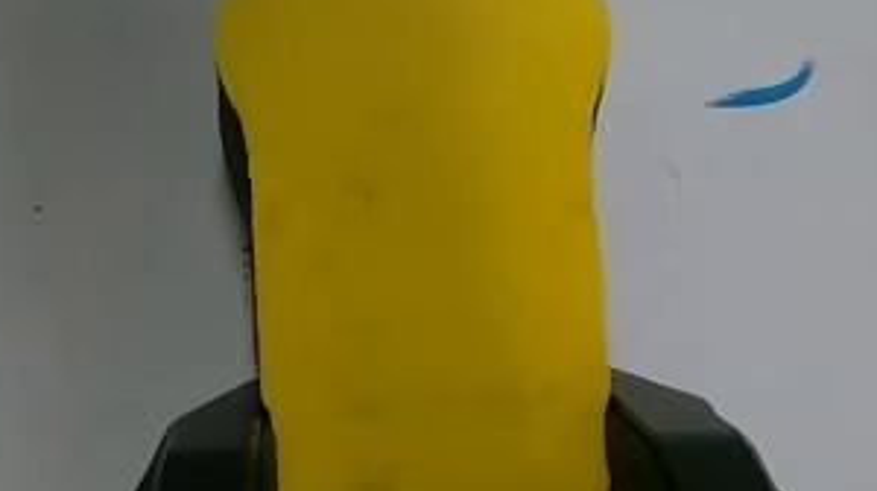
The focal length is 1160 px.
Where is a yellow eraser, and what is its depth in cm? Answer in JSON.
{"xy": [419, 293], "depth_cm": 9.0}
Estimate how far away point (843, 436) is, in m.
0.12
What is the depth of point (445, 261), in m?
0.09
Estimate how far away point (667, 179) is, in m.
0.12
